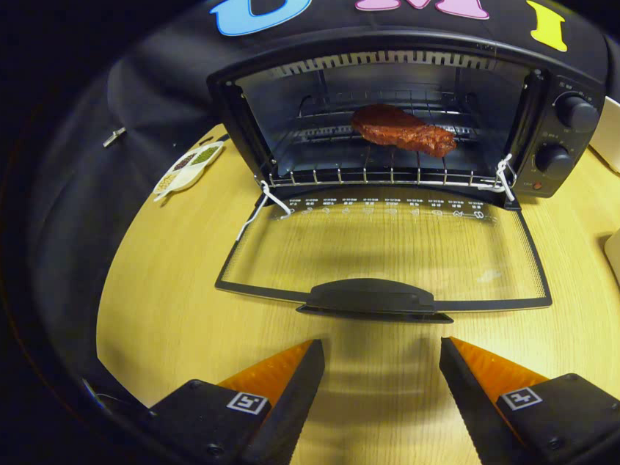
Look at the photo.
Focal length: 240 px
Please compute the straight-line distance between the spot at pixel column 285, row 381 and the spot at pixel column 453, row 413. (Unit: centimetres) No need to be exact. Answer in a sentence. -> Between the spot at pixel column 285, row 381 and the spot at pixel column 453, row 413, the distance is 13 centimeters.
Find the black toaster oven. Give the pixel, then the depth in centimetres. -> column 547, row 133, 10 centimeters
